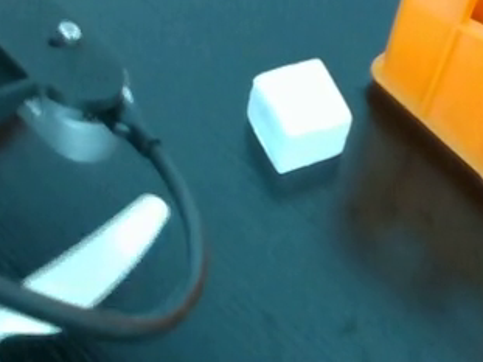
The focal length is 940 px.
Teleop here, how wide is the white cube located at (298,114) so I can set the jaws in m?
0.044
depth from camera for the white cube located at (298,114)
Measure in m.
0.409
